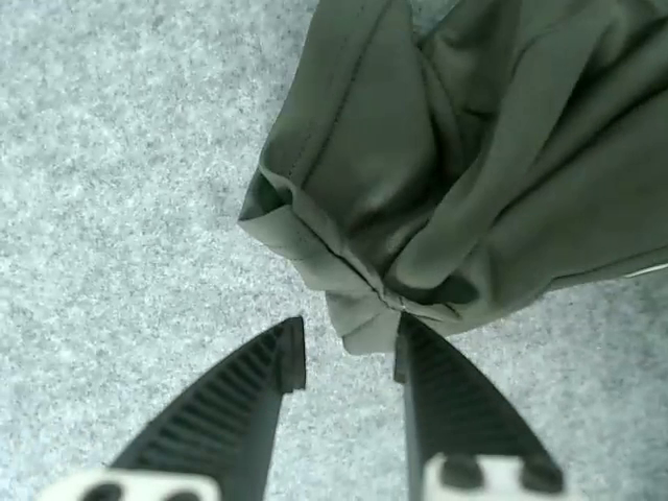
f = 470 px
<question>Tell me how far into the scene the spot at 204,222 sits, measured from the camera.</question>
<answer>18.0 cm.</answer>
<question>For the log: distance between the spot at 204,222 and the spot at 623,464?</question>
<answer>21.1 cm.</answer>
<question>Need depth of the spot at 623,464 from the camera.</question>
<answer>21.1 cm.</answer>
